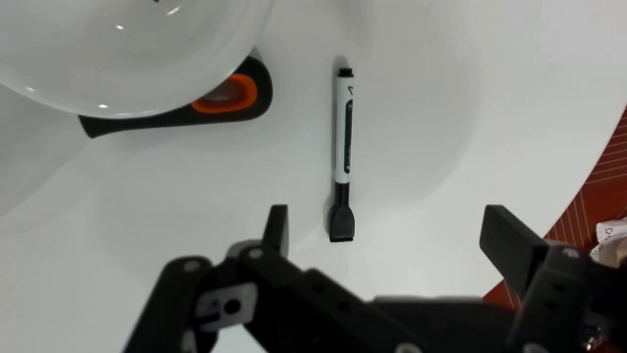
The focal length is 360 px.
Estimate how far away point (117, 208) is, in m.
0.25
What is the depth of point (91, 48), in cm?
18.1
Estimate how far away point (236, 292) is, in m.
0.11
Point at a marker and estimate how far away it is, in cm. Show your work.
Position in the image: (340, 216)
Edge pixels: (341, 68), (341, 241)
Size in pixels = 241 − 68 = 173 px
Actual size ≈ 12.6 cm
Depth = focal length × actual size / size in pixels = 360 × 12.6 / 173 = 26.2 cm
